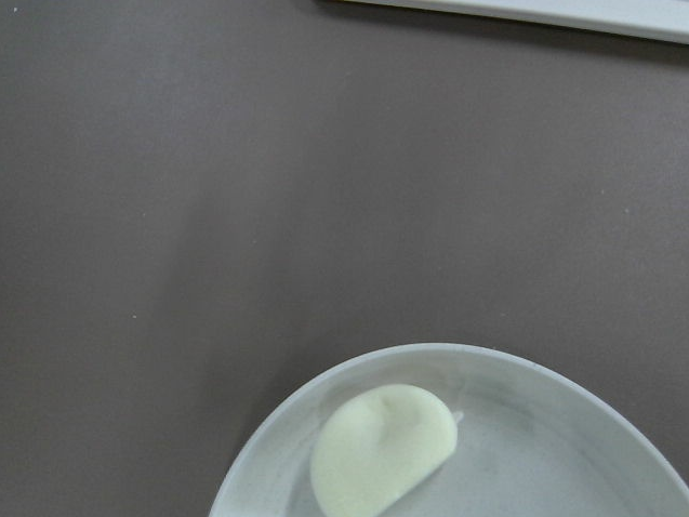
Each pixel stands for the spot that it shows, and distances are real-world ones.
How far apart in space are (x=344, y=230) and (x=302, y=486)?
13.0cm

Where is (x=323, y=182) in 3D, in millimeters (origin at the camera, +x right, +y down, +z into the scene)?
(-12, -45, 292)

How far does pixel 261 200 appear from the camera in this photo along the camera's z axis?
0.975ft

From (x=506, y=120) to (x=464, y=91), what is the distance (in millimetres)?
32

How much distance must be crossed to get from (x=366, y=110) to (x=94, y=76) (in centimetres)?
21.4

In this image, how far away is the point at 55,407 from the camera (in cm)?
27.9

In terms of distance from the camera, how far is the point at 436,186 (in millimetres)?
274

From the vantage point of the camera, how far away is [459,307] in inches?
9.78

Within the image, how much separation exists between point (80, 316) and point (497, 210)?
24.7 cm

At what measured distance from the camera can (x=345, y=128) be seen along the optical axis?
30.2cm

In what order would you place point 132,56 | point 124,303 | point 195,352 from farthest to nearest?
point 132,56 > point 124,303 > point 195,352

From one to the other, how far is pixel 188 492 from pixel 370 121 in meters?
0.224

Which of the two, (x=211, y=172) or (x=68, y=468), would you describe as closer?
(x=68, y=468)

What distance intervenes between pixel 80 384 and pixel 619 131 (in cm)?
32.4

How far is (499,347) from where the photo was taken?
0.237 meters

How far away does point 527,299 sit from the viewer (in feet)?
0.795

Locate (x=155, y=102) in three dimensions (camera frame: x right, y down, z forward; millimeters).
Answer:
(-131, -108, 346)

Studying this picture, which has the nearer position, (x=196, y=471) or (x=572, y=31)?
(x=196, y=471)

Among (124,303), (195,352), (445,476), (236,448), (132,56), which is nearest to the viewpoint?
(445,476)

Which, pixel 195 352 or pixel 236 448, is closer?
pixel 236 448

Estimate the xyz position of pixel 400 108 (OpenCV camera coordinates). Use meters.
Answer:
(0.034, -0.089, 0.298)

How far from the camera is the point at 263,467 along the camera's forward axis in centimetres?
21.9

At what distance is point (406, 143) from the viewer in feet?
0.947
